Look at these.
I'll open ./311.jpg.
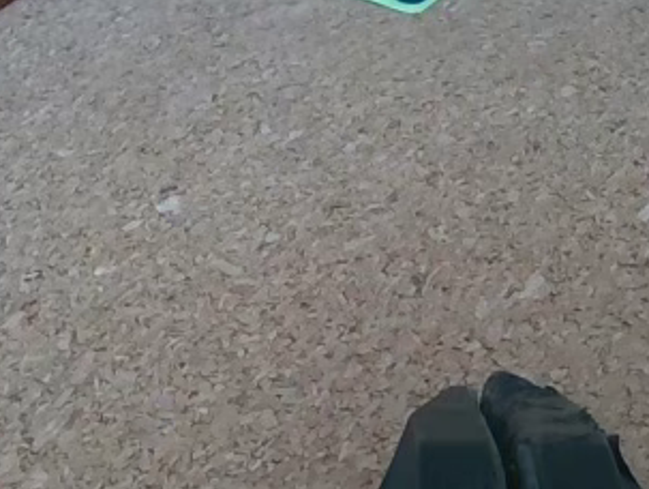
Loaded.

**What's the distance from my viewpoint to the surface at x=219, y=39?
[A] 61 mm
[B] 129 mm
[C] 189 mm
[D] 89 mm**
C

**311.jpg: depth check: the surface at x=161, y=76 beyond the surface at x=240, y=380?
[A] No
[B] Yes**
B

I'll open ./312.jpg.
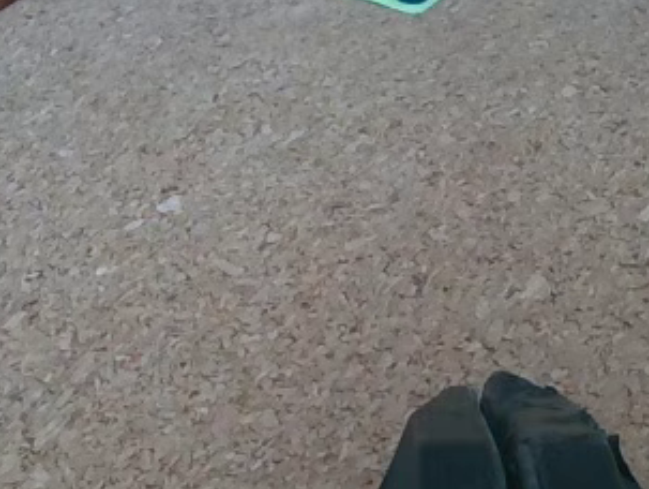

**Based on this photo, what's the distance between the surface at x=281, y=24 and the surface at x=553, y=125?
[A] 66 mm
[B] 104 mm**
A

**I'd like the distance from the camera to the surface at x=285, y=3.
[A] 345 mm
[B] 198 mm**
B

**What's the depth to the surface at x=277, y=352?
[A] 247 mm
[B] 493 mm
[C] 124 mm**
C

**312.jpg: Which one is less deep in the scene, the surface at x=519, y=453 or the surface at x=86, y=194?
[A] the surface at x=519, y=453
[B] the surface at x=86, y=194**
A

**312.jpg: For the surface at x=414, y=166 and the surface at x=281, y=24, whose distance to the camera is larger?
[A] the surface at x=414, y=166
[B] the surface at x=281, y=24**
B

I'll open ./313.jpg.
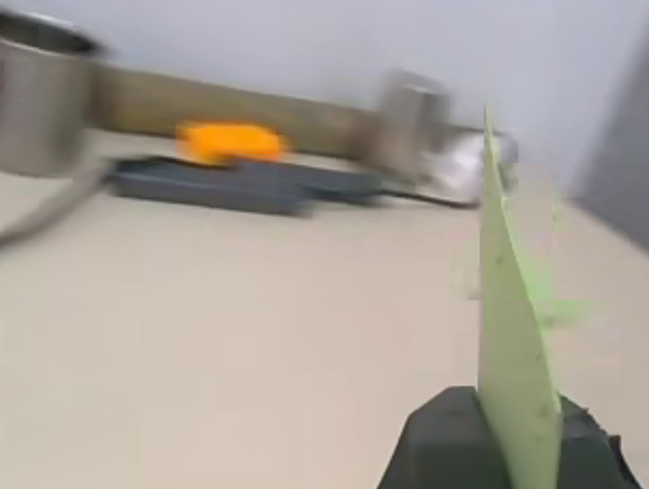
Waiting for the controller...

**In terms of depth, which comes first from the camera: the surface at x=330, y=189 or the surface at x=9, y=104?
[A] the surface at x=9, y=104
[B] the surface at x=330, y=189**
A

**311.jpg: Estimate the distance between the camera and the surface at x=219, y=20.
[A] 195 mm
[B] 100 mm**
A

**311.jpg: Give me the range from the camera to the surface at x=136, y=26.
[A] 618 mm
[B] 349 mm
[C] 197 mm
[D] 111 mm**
C

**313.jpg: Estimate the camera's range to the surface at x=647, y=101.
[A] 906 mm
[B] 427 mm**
A

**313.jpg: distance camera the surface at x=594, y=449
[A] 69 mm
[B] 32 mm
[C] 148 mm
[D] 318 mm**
A

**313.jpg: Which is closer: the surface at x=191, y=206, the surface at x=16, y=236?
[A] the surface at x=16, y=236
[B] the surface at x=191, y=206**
A

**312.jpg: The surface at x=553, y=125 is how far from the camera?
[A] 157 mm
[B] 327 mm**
A

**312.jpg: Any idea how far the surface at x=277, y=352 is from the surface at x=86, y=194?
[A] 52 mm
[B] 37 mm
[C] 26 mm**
A

